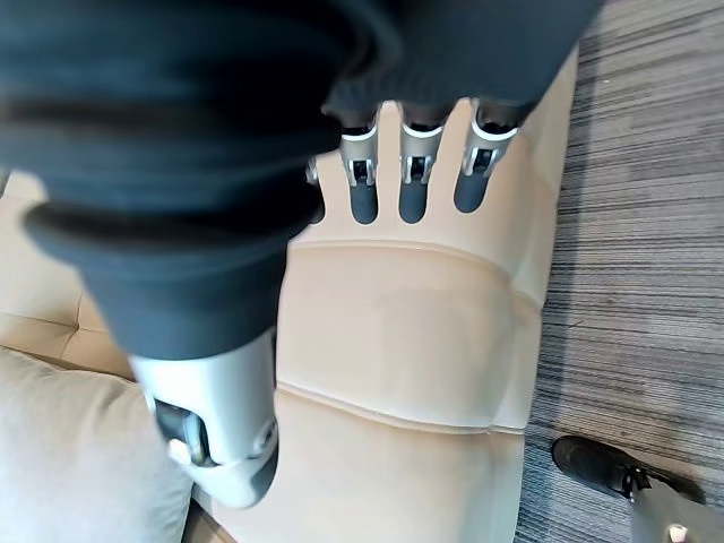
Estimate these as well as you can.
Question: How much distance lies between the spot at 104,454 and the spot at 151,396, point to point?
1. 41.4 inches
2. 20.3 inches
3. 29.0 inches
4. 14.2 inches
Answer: 2

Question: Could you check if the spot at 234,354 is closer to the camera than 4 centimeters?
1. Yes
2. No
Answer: 2

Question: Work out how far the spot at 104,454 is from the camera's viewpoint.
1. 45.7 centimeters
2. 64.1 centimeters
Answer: 1

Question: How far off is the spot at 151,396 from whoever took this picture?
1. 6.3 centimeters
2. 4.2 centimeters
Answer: 1

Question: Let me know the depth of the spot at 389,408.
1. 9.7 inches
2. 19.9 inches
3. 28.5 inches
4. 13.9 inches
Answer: 4

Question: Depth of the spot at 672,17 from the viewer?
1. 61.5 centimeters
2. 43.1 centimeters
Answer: 1

